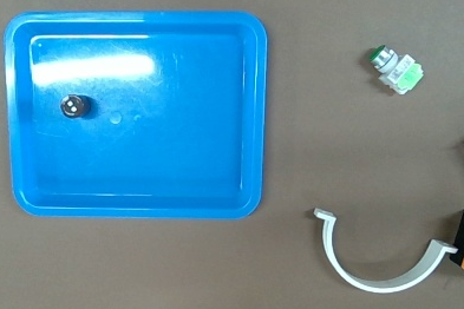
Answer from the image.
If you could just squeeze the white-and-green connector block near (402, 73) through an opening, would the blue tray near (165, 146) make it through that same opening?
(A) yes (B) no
(B) no
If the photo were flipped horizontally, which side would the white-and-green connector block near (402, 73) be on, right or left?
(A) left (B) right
(A) left
